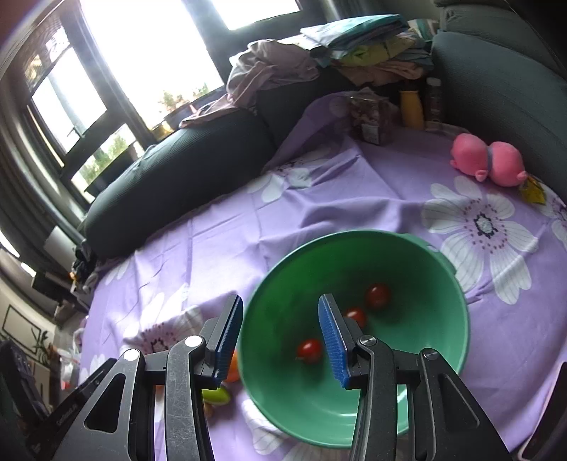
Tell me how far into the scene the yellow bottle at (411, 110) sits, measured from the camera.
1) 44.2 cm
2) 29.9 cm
1) 44.2 cm
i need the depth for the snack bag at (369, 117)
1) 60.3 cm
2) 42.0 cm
2) 42.0 cm
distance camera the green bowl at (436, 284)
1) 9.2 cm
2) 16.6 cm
2) 16.6 cm
